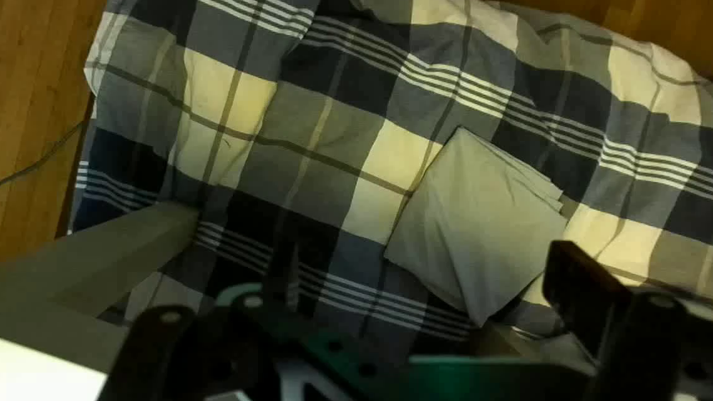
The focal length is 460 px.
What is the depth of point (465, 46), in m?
0.563
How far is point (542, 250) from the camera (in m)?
0.595
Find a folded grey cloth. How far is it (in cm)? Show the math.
Position in the image: (479, 225)
Opposite edges: (434, 293), (523, 164)
Apparent size = √((523 - 434)² + (293 - 164)²) = 157 px
Actual size ≈ 19.7 cm
Depth = focal length × actual size / apparent size = 460 × 19.7 / 157 = 57.7 cm
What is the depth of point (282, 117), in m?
0.559
